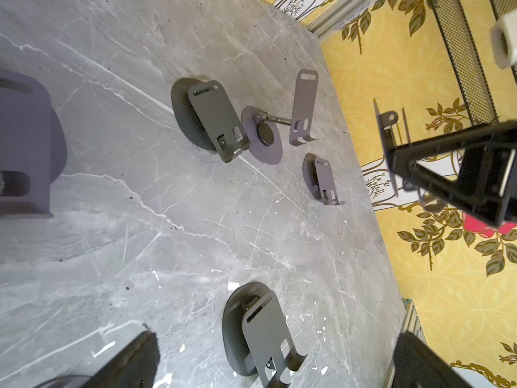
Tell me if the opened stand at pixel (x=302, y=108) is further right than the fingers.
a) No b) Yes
b
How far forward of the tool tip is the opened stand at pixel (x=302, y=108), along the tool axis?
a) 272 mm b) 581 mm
a
